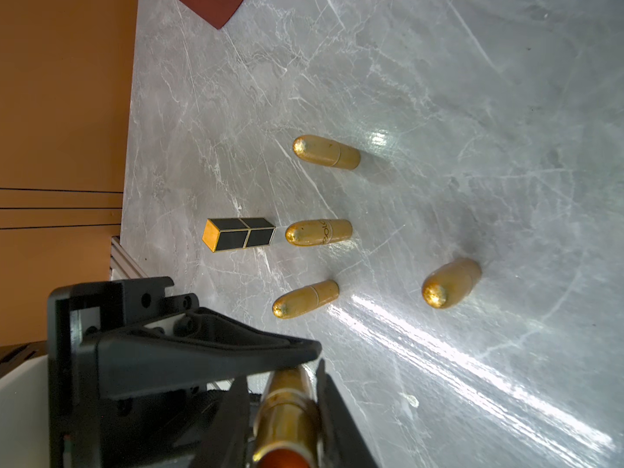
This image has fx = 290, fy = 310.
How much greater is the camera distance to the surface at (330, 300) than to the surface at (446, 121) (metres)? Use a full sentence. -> Behind the surface at (446, 121), at a greater camera distance, sits the surface at (330, 300), by 0.053 m.
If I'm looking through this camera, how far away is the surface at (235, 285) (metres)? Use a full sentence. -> The depth of the surface at (235, 285) is 0.367 m.
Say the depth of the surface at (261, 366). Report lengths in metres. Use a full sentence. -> The camera sees the surface at (261, 366) at a depth of 0.111 m.
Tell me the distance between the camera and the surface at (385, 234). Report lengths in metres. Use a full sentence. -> In this image, the depth of the surface at (385, 234) is roughly 0.243 m.
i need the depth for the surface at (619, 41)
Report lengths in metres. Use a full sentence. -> The surface at (619, 41) has a depth from the camera of 0.163 m.
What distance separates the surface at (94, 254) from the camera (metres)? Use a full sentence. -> From where the picture was taken, the surface at (94, 254) is about 0.612 m away.
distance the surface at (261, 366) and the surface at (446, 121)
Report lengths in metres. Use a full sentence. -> The surface at (261, 366) and the surface at (446, 121) are 0.192 m apart.
